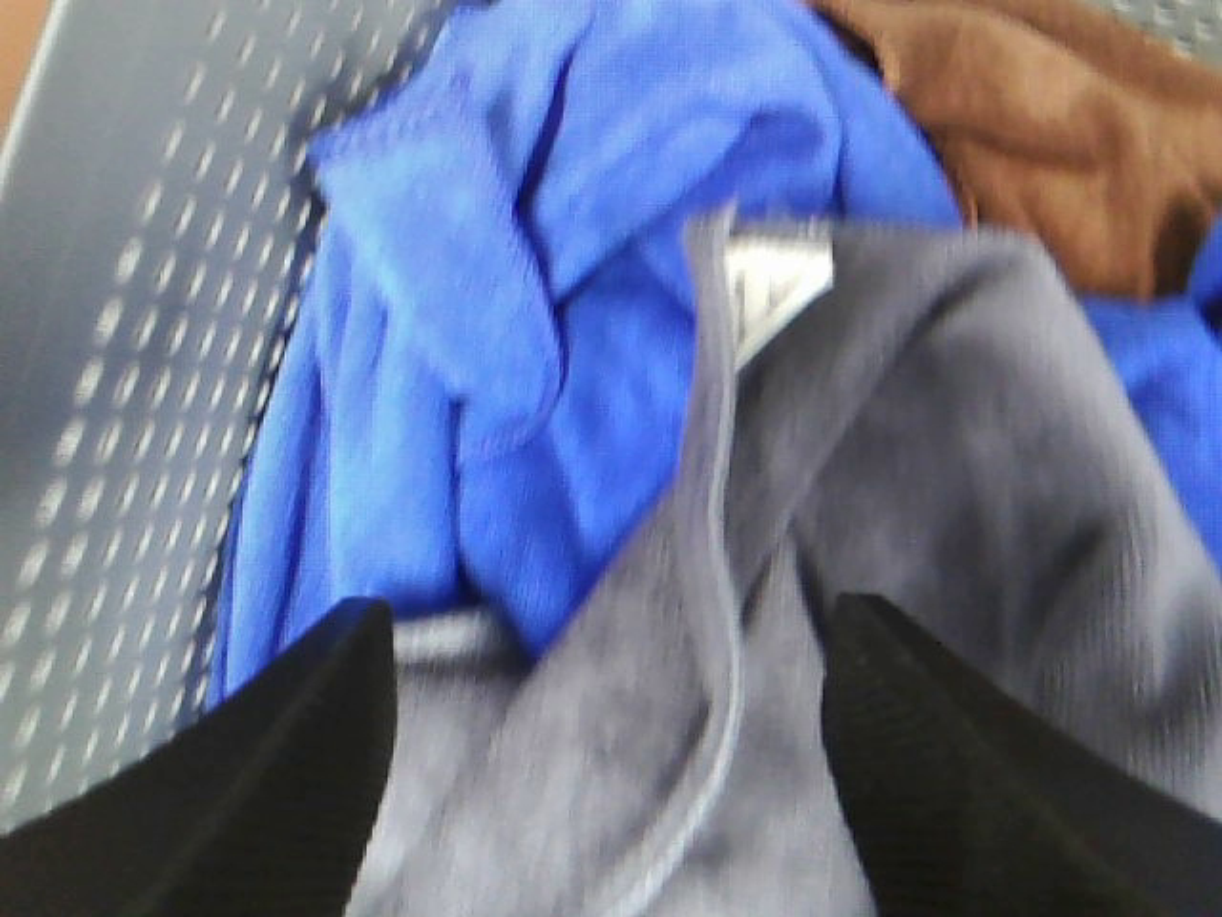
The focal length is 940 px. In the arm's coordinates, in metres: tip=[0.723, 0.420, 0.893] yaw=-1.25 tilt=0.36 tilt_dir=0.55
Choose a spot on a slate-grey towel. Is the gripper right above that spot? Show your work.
Slate-grey towel: pixel (896, 554)
Spot straight below the gripper: (630, 570)
Error right in the picture ≈ 0.056 m
Error up in the picture ≈ 0.003 m
Picture right, in the arm's axes = (cos(yaw), sin(yaw)) = (cos(-1.25), sin(-1.25)) = (0.315, -0.949)
Picture up, in the arm's axes = (-sin(yaw), cos(yaw)) = (0.949, 0.315)
Move = error right * picture right + error up * picture up = 0.056 * (0.315, -0.949) + 0.003 * (0.949, 0.315) = (0.020, -0.052) m
New position = tip + move = (0.723, 0.420) + (0.020, -0.052) = (0.743, 0.368) m
Length of the move = sqrt(0.020^2 + (-0.052)^2) = 0.056 m
Lined up (within 0.02 m)? 0.056 >= 0.02, so no
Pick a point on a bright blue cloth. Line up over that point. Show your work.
Bright blue cloth: pixel (518, 289)
Spot straight below the gripper: (630, 570)
Error right in the picture ≈ -0.024 m
Error up in the picture ≈ 0.057 m
Picture right, in the arm's axes = (cos(yaw), sin(yaw)) = (cos(-1.25), sin(-1.25)) = (0.315, -0.949)
Picture up, in the arm's axes = (-sin(yaw), cos(yaw)) = (0.949, 0.315)
Move = error right * picture right + error up * picture up = -0.024 * (0.315, -0.949) + 0.057 * (0.949, 0.315) = (0.047, 0.041) m
New position = tip + move = (0.723, 0.420) + (0.047, 0.041) = (0.770, 0.461) m
Length of the move = sqrt(0.047^2 + 0.041^2) = 0.062 m
Lined up before moving (within 0.02 m)? 0.062 >= 0.02, so no
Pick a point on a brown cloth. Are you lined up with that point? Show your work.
Brown cloth: pixel (1051, 115)
Spot straight below the gripper: (630, 570)
Error right in the picture ≈ 0.102 m
Error up in the picture ≈ 0.106 m
Picture right, in the arm's axes = (cos(yaw), sin(yaw)) = (cos(-1.25), sin(-1.25)) = (0.315, -0.949)
Picture up, in the arm's axes = (-sin(yaw), cos(yaw)) = (0.949, 0.315)
Move = error right * picture right + error up * picture up = 0.102 * (0.315, -0.949) + 0.106 * (0.949, 0.315) = (0.133, -0.063) m
New position = tip + move = (0.723, 0.420) + (0.133, -0.063) = (0.856, 0.357) m
Length of the move = sqrt(0.133^2 + (-0.063)^2) = 0.147 m
Lined up (within 0.02 m)? 0.147 >= 0.02, so no
